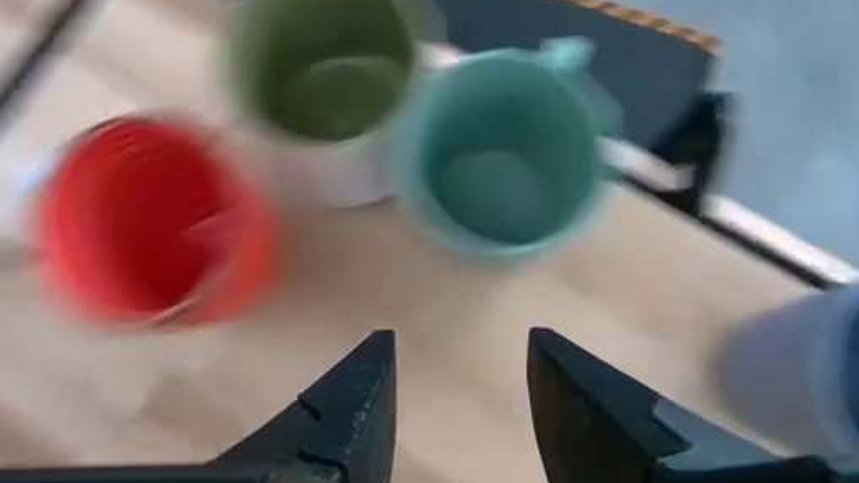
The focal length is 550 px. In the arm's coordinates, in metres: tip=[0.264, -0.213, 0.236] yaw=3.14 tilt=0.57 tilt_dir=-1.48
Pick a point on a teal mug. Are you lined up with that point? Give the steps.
Teal mug: at (500, 149)
Where the gripper would land: (457, 367)
Offset right in the picture ≈ 0.026 m
Offset up in the picture ≈ 0.121 m
Picture right, in the arm's axes = (cos(yaw), sin(yaw)) = (cos(3.14), sin(3.14)) = (-1.000, 0.002)
Picture up, in the arm's axes = (-sin(yaw), cos(yaw)) = (-0.002, -1.000)
Move = offset right · picture right + offset up · picture up = 0.026 · (-1.000, 0.002) + 0.121 · (-0.002, -1.000) = (-0.026, -0.121) m
Goal = tip + move = (0.264, -0.213) + (-0.026, -0.121) = (0.238, -0.334) m
Length of the move = √((-0.026)² + (-0.121)²) = 0.124 m
Lined up (within 0.02 m)? 0.124 ≥ 0.02, so no
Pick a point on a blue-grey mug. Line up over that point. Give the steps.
Blue-grey mug: at (853, 369)
Where the gripper would land: (457, 367)
Offset right in the picture ≈ 0.215 m
Offset up in the picture ≈ -0.002 m
Picture right, in the arm's axes = (cos(yaw), sin(yaw)) = (cos(3.14), sin(3.14)) = (-1.000, 0.002)
Picture up, in the arm's axes = (-sin(yaw), cos(yaw)) = (-0.002, -1.000)
Move = offset right · picture right + offset up · picture up = 0.215 · (-1.000, 0.002) + (-0.002) · (-0.002, -1.000) = (-0.215, 0.002) m
Goal = tip + move = (0.264, -0.213) + (-0.215, 0.002) = (0.049, -0.211) m
Length of the move = √((-0.215)² + 0.002²) = 0.215 m
Lined up before moving (within 0.02 m)? 0.215 ≥ 0.02, so no
